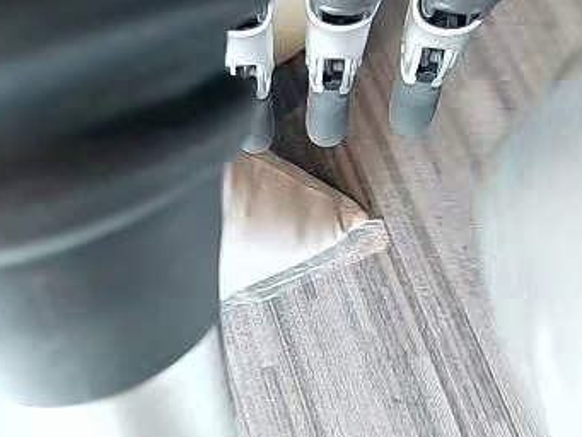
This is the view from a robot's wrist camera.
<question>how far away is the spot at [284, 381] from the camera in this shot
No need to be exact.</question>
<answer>~78cm</answer>
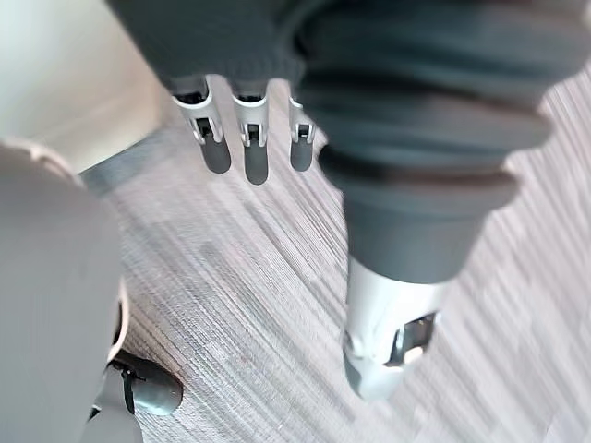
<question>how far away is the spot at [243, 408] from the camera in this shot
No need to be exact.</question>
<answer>~52cm</answer>
